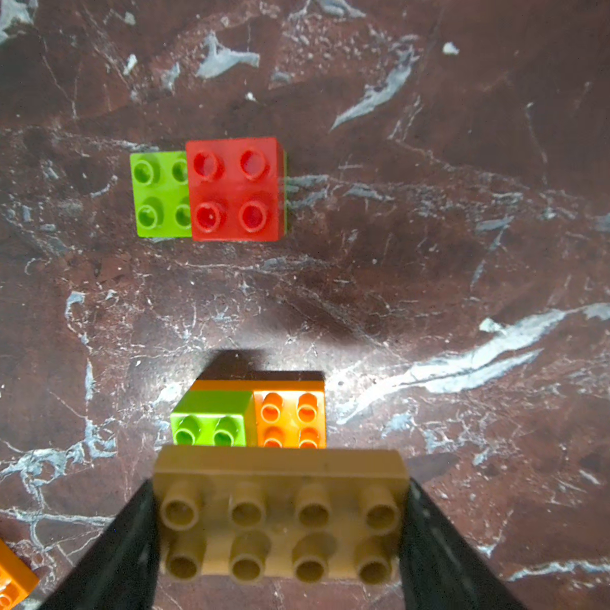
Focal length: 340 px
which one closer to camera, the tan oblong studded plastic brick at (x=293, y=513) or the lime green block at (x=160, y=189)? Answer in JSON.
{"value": "tan oblong studded plastic brick"}

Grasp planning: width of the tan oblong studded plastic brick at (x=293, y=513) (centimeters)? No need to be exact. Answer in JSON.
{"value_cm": 3}

